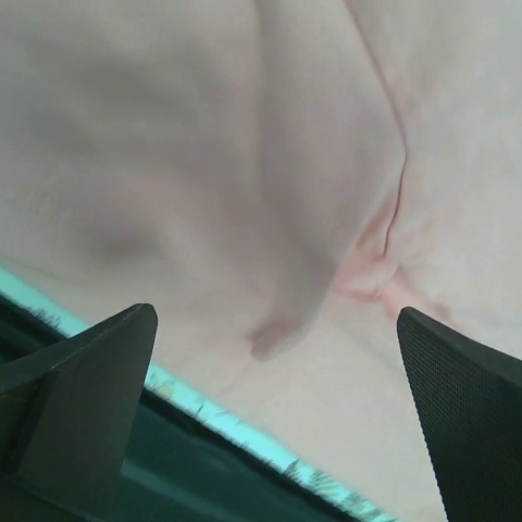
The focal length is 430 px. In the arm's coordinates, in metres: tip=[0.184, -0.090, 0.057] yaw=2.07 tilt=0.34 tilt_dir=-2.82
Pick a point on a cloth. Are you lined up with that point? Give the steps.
Cloth: pixel (283, 173)
Going straight down, the gripper lands at: (267, 251)
Error right in the picture ≈ 0.007 m
Error up in the picture ≈ 0.035 m
Picture right, in the arm's axes = (cos(yaw), sin(yaw)) = (cos(2.07), sin(2.07)) = (-0.479, 0.878)
Picture up, in the arm's axes = (-sin(yaw), cos(yaw)) = (-0.878, -0.479)
Move = error right × picture right + error up × picture up = 0.007 × (-0.479, 0.878) + 0.035 × (-0.878, -0.479) = (-0.034, -0.011) m
Goal = tip + move = (0.184, -0.090) + (-0.034, -0.011) = (0.150, -0.101) m
Length of the move = √((-0.034)² + (-0.011)²) = 0.036 m
Lined up (within 0.02 m)? 0.036 ≥ 0.02, so no
